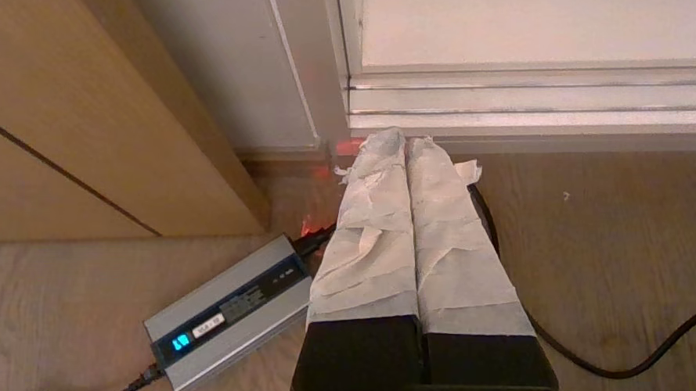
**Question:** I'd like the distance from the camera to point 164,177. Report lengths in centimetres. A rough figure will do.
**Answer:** 55 centimetres

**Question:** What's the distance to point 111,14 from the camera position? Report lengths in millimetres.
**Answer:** 337 millimetres

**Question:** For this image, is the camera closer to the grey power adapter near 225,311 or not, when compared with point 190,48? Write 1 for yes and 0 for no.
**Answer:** 0

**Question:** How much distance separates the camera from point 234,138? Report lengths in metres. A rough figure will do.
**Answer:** 0.71 metres

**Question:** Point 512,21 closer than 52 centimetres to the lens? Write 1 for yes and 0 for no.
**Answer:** 0

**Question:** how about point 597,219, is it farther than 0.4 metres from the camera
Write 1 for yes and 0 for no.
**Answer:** 1

